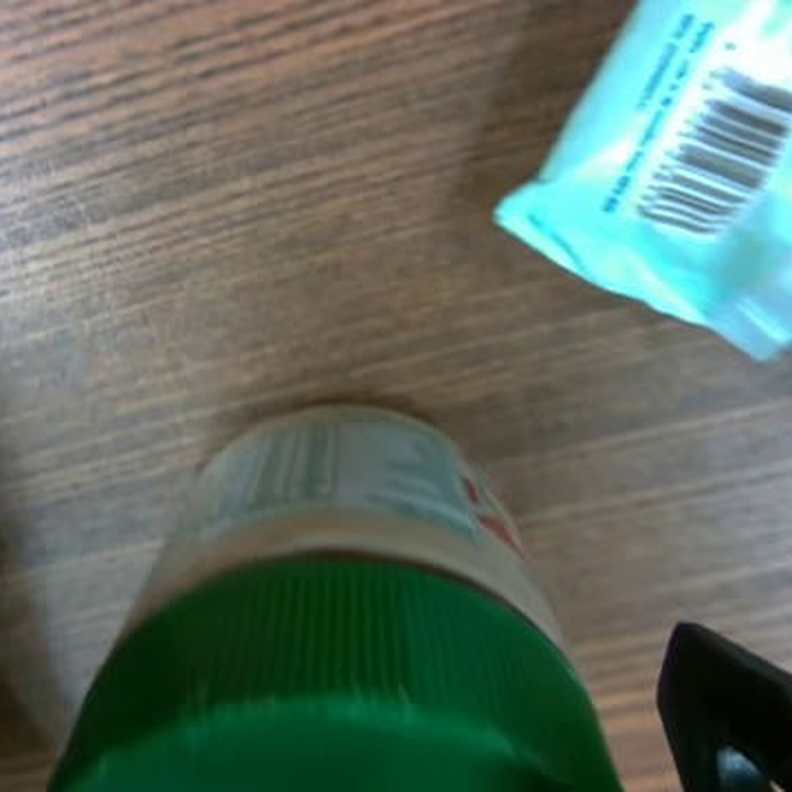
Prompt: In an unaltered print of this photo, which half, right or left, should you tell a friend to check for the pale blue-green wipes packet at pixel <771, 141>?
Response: Right.

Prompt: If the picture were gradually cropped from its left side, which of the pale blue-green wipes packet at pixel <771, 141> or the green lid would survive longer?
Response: The pale blue-green wipes packet.

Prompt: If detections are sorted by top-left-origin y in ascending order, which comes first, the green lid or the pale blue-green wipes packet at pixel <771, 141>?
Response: The pale blue-green wipes packet.

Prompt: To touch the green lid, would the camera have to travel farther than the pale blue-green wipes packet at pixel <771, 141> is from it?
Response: No.

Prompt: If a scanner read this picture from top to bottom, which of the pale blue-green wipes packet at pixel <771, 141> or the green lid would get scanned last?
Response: The green lid.

